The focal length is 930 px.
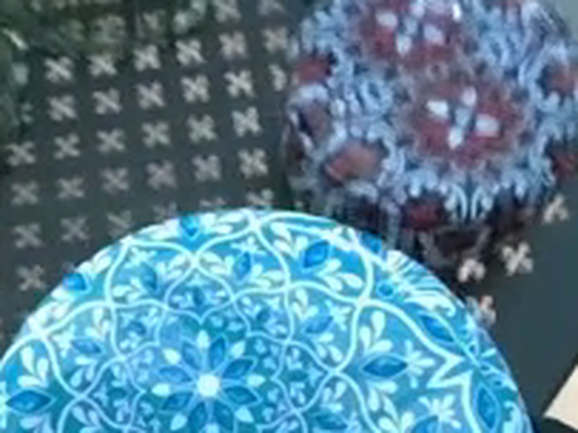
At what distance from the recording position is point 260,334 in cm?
10.1

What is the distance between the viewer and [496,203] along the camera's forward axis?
0.186 meters

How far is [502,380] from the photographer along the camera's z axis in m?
0.104

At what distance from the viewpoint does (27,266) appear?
216 mm

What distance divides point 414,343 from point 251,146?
13.6 cm

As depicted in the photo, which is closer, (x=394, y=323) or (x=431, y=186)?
(x=394, y=323)

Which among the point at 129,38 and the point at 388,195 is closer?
the point at 388,195

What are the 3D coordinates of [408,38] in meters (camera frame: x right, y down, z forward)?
(0.024, -0.036, 0.198)

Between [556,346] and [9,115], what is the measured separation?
0.457 ft

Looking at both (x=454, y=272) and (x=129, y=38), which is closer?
(x=454, y=272)

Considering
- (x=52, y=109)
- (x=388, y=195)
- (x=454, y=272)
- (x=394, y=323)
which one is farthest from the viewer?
(x=52, y=109)

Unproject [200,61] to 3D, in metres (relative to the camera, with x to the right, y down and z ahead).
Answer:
(-0.024, -0.040, 0.243)

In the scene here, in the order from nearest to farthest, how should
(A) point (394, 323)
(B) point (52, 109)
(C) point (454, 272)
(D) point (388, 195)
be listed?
(A) point (394, 323) < (D) point (388, 195) < (C) point (454, 272) < (B) point (52, 109)

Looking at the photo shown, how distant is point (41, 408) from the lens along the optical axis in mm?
96

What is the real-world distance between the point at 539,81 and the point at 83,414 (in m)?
0.132

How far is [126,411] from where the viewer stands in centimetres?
9.7

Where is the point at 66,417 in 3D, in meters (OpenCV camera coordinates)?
(-0.024, 0.021, 0.096)

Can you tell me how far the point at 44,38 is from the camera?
238 mm

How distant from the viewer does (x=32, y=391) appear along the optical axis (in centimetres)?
9.6

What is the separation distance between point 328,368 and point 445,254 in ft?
0.338

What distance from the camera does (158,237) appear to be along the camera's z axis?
0.105 m

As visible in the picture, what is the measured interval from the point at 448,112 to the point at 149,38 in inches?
3.40
